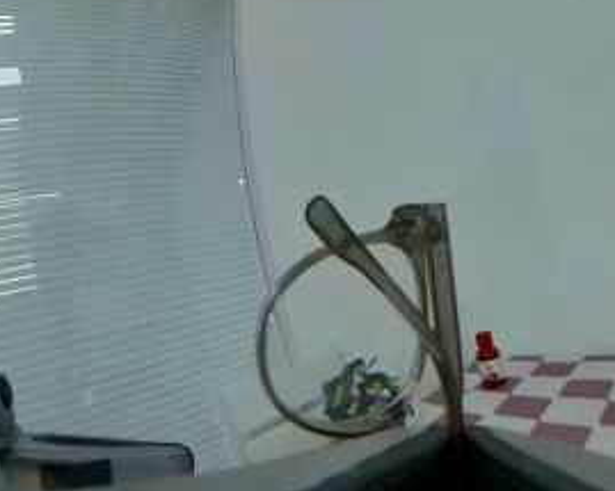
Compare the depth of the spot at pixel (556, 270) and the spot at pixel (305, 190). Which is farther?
The spot at pixel (305, 190)

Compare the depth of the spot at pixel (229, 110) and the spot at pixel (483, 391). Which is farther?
The spot at pixel (229, 110)

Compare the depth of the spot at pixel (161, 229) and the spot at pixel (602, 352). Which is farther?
The spot at pixel (161, 229)

